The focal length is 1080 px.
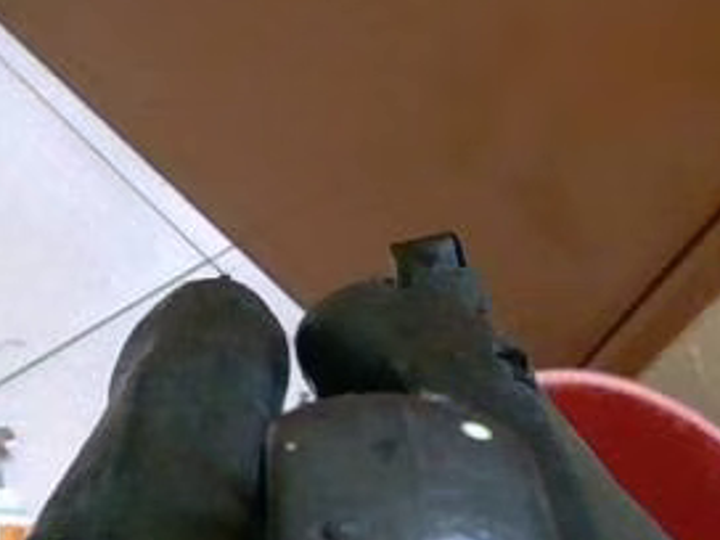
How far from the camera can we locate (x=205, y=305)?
86mm

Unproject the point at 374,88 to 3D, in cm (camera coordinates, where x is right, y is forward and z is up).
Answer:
(1.1, 89.6, 14.9)

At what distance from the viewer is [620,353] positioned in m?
0.865

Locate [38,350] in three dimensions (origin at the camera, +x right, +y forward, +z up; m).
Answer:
(-0.280, 0.924, -0.070)

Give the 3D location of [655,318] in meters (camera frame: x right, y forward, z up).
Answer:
(0.217, 0.836, -0.036)

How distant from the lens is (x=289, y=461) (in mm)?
63

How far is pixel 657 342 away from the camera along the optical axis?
2.762 ft

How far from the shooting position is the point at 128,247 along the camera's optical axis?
103.5cm

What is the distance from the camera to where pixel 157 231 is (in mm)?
1060

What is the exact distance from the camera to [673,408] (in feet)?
2.470

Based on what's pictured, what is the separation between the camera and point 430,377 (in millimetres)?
76

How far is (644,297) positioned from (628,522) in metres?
0.787

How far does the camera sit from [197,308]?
0.085 meters
